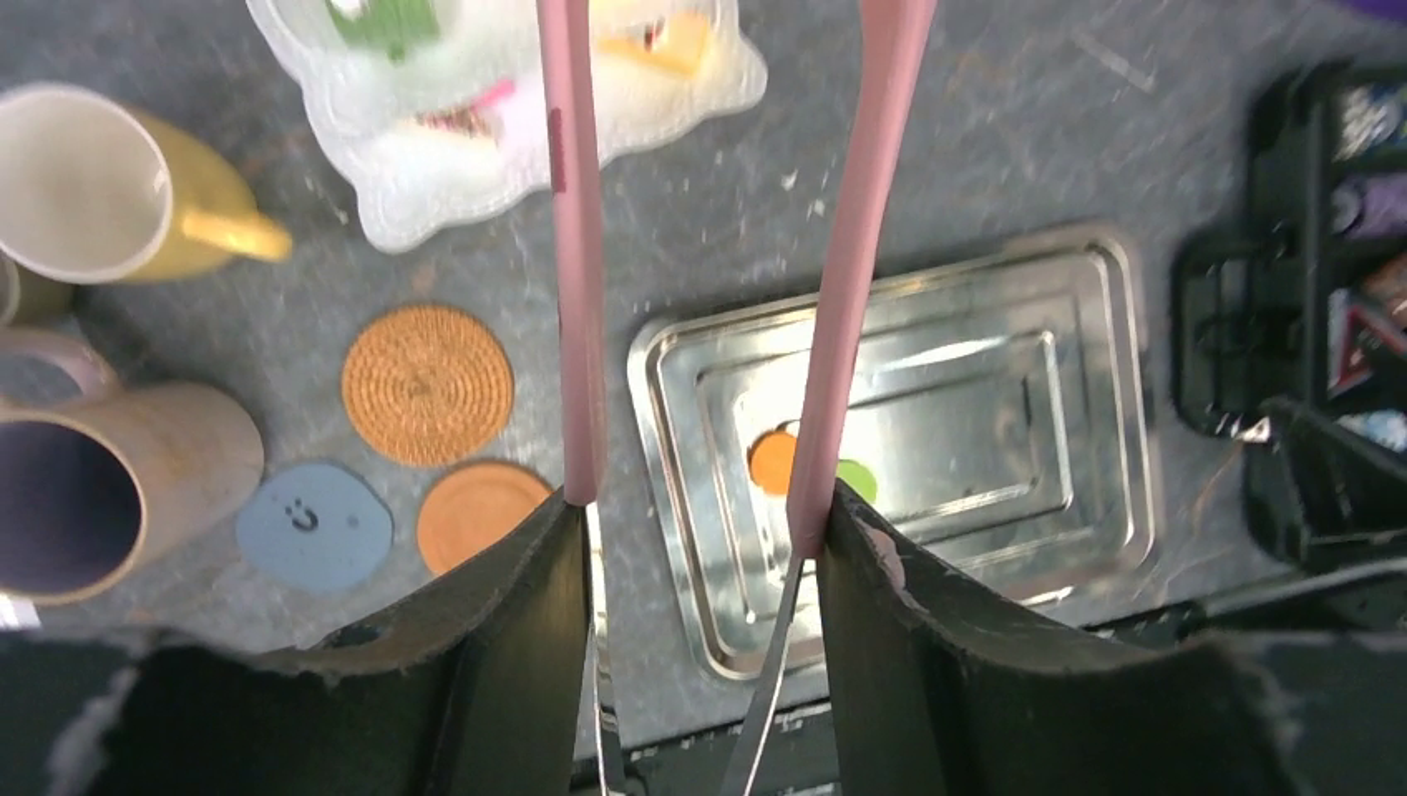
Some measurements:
The yellow mug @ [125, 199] never gets reached by a sideways scan starting at the image centre if the scan goes which way, left or right?
right

Starting at the middle of the photo, does the path to the yellow mug head towards or away from the left border?
towards

If the image were cropped to keep only x >= width / 2, would the wooden coaster @ [427, 373] be cut out?
yes

